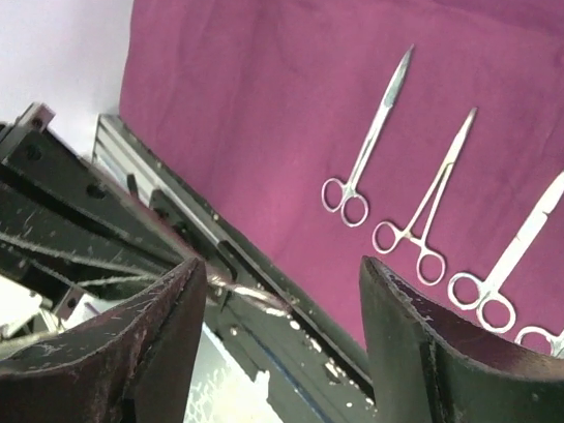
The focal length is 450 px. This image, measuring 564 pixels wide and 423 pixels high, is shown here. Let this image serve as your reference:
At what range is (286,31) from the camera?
0.434 meters

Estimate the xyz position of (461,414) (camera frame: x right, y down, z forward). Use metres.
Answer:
(0.025, 0.029, 0.063)

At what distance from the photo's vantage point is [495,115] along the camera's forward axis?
30.5cm

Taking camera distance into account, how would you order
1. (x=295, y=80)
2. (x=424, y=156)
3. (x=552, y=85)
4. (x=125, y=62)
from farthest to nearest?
(x=125, y=62), (x=295, y=80), (x=424, y=156), (x=552, y=85)

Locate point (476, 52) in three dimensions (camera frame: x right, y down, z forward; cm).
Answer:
(13.7, -11.3, 30.8)

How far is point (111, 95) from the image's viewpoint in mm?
749

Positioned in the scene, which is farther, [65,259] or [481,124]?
[481,124]

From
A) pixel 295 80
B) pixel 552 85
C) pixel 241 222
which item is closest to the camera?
pixel 552 85

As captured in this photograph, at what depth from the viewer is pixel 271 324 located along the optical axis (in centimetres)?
50.2

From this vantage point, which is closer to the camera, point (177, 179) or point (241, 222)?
point (241, 222)

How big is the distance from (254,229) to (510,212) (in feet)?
0.897

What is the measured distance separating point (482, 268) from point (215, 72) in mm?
359

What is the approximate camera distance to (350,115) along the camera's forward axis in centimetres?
39.2

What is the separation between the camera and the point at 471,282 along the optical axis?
0.332 meters

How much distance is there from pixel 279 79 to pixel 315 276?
0.201 meters

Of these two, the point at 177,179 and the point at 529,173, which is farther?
the point at 177,179

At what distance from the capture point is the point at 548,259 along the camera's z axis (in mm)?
292

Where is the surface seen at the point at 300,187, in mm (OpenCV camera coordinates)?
(19, -24, 445)

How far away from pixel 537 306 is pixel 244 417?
38.3cm

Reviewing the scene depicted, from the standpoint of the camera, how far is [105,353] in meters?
0.073

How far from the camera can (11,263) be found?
0.713 ft

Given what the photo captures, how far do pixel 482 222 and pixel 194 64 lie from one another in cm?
38.7

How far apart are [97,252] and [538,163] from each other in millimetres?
273
